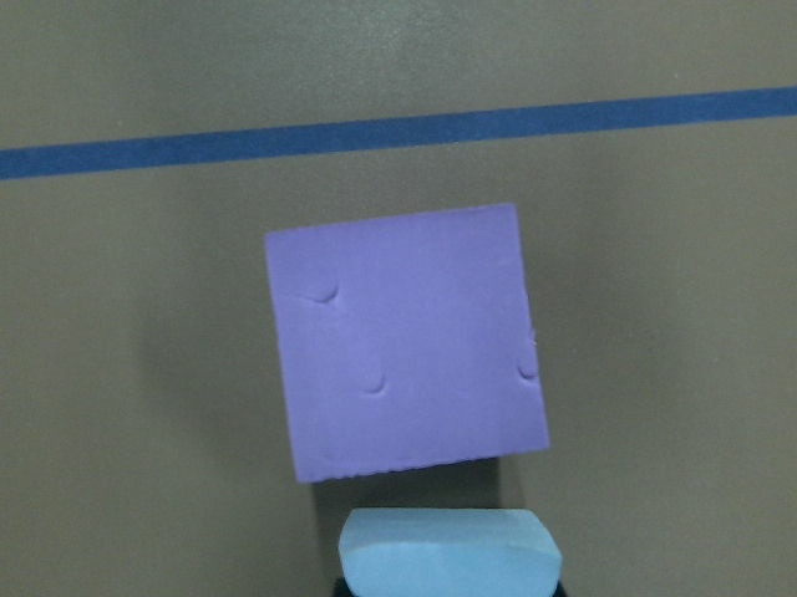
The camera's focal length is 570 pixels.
<question>Tell me the distance between the camera and the purple block at (407, 355).</question>
<answer>5.4 inches</answer>
<question>Planning a pinch grasp on the purple block at (407, 355): how wide is it?</question>
<answer>2.4 inches</answer>
